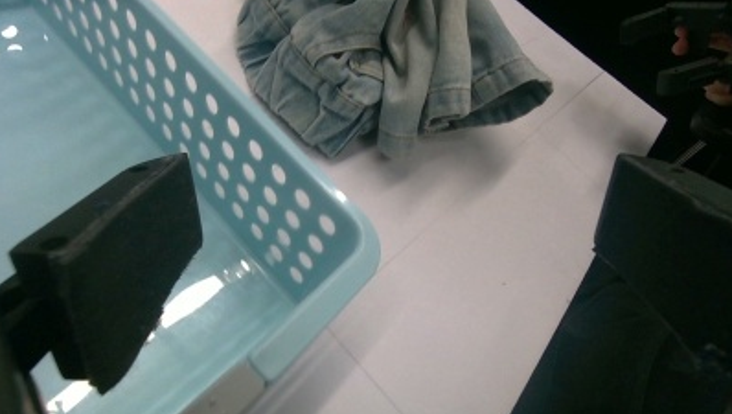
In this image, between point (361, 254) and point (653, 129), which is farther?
point (653, 129)

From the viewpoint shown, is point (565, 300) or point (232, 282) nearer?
point (232, 282)

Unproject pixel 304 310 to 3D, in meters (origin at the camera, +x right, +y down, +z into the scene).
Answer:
(-0.019, 0.032, 0.126)

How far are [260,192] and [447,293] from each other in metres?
0.135

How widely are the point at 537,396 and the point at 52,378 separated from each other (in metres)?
0.239

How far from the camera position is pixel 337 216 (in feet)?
0.517

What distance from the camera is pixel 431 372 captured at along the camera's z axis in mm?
218

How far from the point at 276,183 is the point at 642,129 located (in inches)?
19.89

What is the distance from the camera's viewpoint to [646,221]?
0.074 metres

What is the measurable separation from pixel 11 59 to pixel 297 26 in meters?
0.163

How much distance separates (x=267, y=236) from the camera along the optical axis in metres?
0.197

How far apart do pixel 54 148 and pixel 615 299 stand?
37.1 centimetres

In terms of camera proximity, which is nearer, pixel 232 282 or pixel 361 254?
pixel 361 254

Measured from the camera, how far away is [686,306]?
67 mm

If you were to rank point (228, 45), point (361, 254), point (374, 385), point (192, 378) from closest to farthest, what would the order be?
point (361, 254)
point (192, 378)
point (374, 385)
point (228, 45)

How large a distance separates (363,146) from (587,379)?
21.5 cm

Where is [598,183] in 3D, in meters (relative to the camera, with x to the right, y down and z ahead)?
(0.229, -0.024, 0.386)

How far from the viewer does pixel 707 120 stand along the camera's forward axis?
393mm

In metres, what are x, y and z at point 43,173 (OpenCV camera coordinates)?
(-0.161, -0.017, 0.200)

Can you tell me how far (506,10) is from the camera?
1.785ft

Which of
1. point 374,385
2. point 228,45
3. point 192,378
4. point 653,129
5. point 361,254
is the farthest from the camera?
point 653,129

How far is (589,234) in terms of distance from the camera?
33.6 cm

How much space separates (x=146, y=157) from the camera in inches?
8.82
